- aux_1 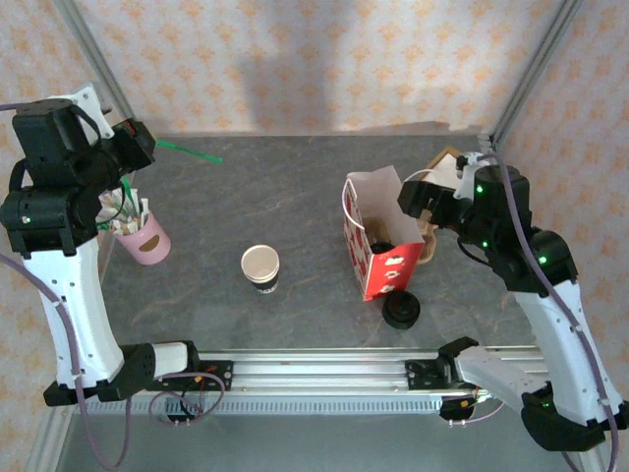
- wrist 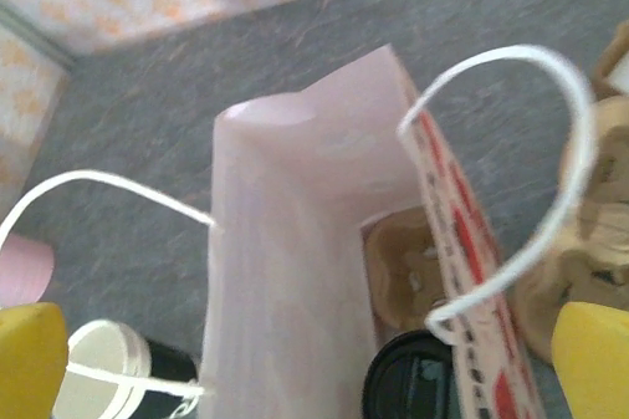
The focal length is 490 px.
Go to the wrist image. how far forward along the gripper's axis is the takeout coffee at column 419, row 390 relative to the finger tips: 129 mm forward.
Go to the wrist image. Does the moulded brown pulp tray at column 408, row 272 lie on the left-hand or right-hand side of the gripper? That's right.
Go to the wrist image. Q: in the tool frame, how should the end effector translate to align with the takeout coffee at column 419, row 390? The move is 67 mm to the right and 191 mm down.
